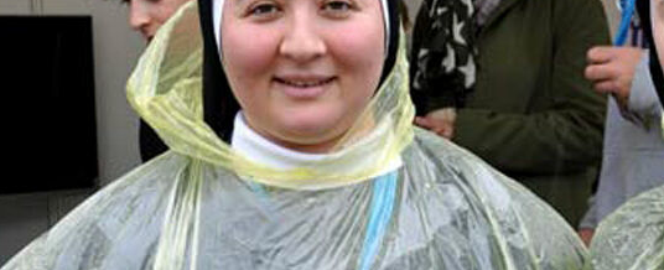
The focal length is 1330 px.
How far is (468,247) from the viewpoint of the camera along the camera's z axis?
1343 millimetres

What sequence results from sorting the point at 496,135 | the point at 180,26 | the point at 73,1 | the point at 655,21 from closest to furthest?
the point at 655,21, the point at 180,26, the point at 496,135, the point at 73,1

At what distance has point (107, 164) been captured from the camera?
14.2 feet

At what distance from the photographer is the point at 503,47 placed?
8.53ft

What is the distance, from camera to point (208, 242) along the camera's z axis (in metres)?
1.32

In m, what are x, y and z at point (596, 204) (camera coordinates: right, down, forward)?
(0.41, 0.11, 2.04)

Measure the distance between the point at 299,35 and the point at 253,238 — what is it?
0.68ft

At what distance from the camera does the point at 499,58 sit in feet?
8.52

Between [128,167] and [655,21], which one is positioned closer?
[655,21]

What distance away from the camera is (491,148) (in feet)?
8.10

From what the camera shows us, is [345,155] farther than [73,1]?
No

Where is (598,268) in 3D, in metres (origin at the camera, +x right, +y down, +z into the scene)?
(0.28, 0.14, 1.40)

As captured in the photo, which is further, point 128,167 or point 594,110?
point 128,167

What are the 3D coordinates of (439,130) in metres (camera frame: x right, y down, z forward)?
(0.20, -0.01, 2.52)

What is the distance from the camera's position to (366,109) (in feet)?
4.45

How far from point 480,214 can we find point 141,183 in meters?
0.35

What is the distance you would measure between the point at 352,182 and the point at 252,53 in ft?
0.55

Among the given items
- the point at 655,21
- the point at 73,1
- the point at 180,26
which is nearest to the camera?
the point at 655,21

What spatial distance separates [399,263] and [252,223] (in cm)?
15

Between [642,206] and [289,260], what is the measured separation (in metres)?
0.39

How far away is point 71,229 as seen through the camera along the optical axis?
1370mm

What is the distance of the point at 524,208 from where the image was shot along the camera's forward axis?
1.43m

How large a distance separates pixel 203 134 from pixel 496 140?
1.20m
